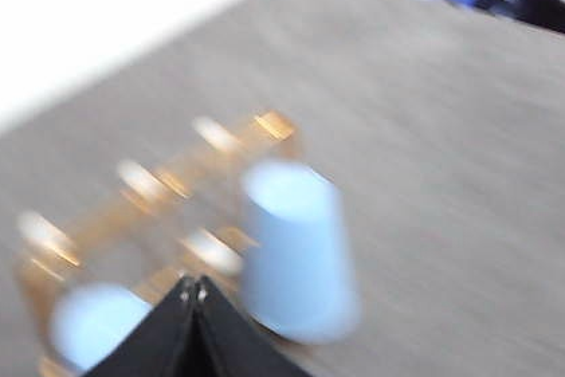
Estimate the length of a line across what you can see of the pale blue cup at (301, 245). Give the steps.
True size ≈ 14.3 cm
Edges: (301, 164), (301, 341)
Apparent size = 341 − 164 = 177 px
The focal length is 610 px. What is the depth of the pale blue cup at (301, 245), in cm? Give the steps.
Depth = focal length × true size ÷ apparent size = 610 × 14.3 ÷ 177 = 49.3 cm
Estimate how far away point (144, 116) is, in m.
0.785
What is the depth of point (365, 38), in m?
0.888
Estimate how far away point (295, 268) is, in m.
0.444
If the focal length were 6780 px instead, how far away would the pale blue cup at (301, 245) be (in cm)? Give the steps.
Depth = focal length × true size ÷ apparent size = 6780 × 14.3 ÷ 177 = 547.8 cm
